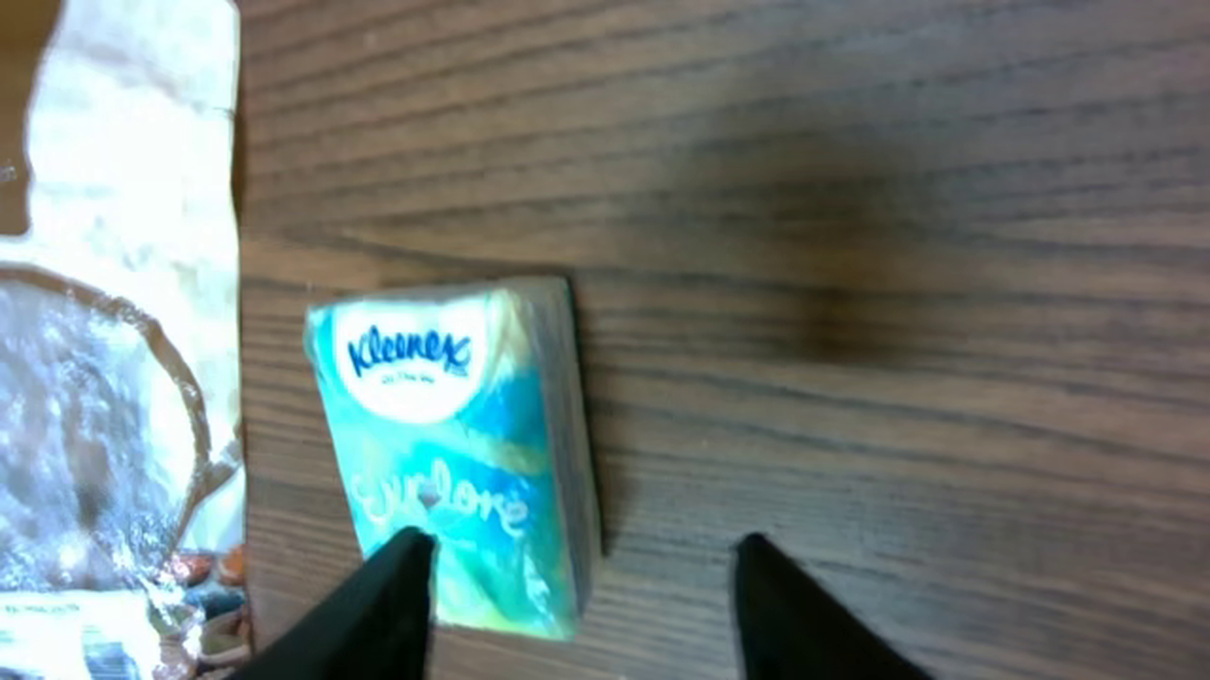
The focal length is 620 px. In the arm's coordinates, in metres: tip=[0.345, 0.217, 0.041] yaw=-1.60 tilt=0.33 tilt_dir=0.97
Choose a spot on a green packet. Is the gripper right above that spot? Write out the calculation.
Green packet: pixel (447, 371)
Where the gripper would land: (658, 441)
Offset right in the image ≈ -0.036 m
Offset up in the image ≈ 0.022 m
Image right, in the arm's axes = (cos(yaw), sin(yaw)) = (cos(-1.60), sin(-1.60)) = (-0.029, -1.000)
Image up, in the arm's axes = (-sin(yaw), cos(yaw)) = (1.000, -0.029)
Move = offset right × image right + offset up × image up = -0.036 × (-0.029, -1.000) + 0.022 × (1.000, -0.029) = (0.023, 0.035) m
Goal = tip + move = (0.345, 0.217) + (0.023, 0.035) = (0.368, 0.252) m
Length of the move = √(0.023² + 0.035²) = 0.042 m
Lined up (within 0.02 m)? 0.042 ≥ 0.02, so no
